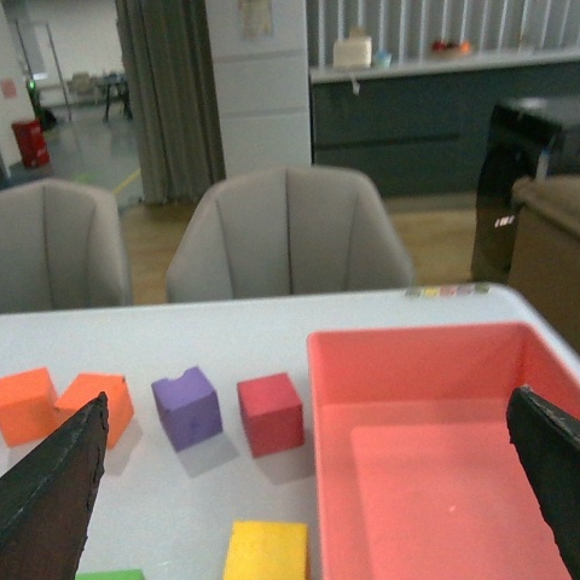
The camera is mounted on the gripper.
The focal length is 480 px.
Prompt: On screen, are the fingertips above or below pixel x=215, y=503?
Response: above

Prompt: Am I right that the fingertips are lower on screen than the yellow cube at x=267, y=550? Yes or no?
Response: no

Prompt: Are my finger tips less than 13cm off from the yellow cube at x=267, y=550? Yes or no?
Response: no

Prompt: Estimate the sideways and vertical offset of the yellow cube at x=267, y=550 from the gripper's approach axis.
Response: right: 0.6cm, down: 26.6cm

